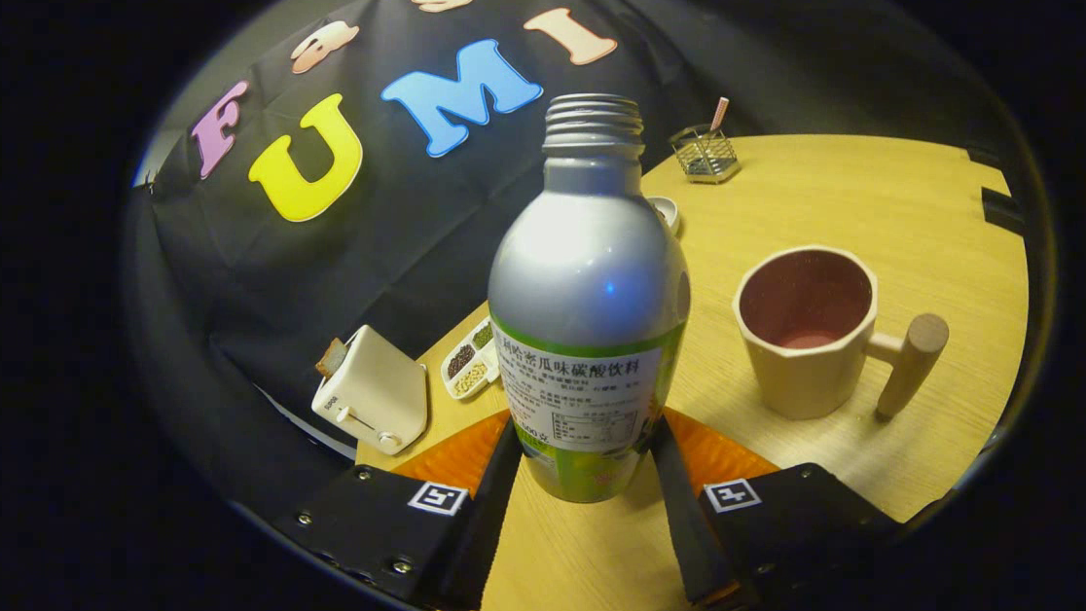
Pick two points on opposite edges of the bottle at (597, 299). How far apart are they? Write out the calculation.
Real size ~ 5.5 cm
Endpoints: (490, 273), (686, 322)
Size in the image = sqrt((686 - 490)**2 + (322 - 273)**2) = 202 px
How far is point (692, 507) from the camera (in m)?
0.07
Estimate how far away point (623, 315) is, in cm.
7.4
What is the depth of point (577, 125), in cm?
7.2
